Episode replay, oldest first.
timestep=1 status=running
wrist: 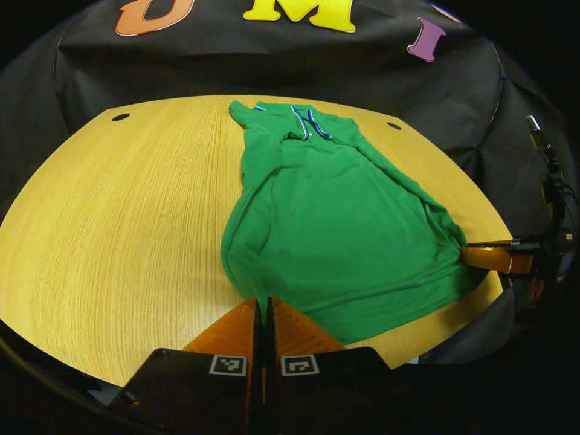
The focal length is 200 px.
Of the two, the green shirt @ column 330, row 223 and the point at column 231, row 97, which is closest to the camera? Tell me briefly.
The green shirt @ column 330, row 223, it seems.
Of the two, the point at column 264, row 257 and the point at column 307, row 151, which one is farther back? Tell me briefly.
The point at column 307, row 151 is the farther one.
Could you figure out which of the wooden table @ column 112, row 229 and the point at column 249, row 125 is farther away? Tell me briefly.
The point at column 249, row 125 is further.
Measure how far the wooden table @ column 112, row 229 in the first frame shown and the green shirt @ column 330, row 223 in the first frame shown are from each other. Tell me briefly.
~245 mm
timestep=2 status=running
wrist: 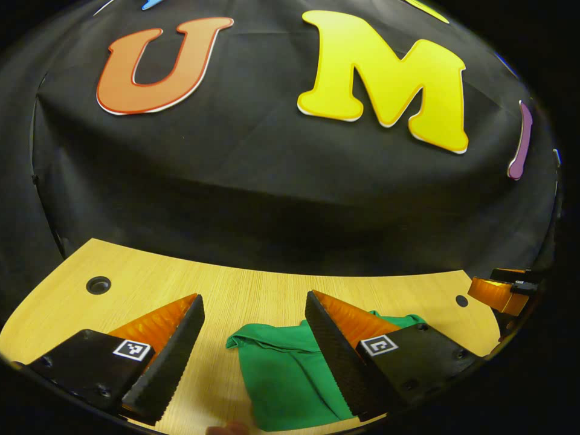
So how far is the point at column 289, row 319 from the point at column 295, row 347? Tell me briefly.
approx 55 mm
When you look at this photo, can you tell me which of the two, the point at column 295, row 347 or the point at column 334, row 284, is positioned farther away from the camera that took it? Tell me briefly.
I think the point at column 334, row 284.
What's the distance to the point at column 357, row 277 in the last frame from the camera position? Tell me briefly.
Around 419 mm.
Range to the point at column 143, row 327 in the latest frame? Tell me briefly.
Estimated at 71 mm.
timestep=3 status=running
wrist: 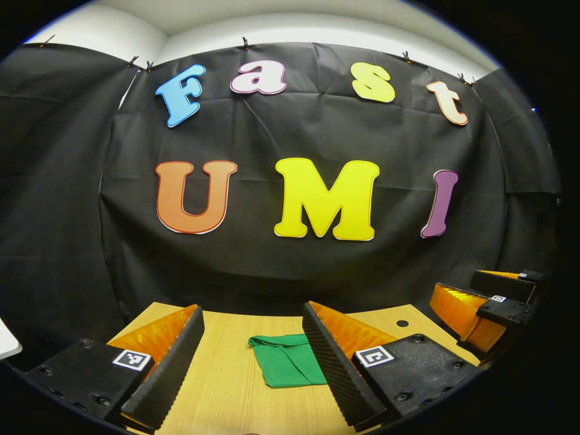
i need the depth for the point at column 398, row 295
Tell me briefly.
The depth is 656 mm.
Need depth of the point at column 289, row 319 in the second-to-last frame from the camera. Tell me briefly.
Around 257 mm.
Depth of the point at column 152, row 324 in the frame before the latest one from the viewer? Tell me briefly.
Somewhere near 77 mm.
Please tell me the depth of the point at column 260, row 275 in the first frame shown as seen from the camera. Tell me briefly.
Approximately 152 mm.
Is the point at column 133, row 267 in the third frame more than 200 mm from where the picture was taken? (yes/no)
yes
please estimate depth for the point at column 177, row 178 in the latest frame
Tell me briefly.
Somewhere near 539 mm.
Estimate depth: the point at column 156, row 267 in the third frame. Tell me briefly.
The depth is 537 mm.
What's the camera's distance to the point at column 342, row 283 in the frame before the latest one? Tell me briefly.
About 383 mm from the camera.
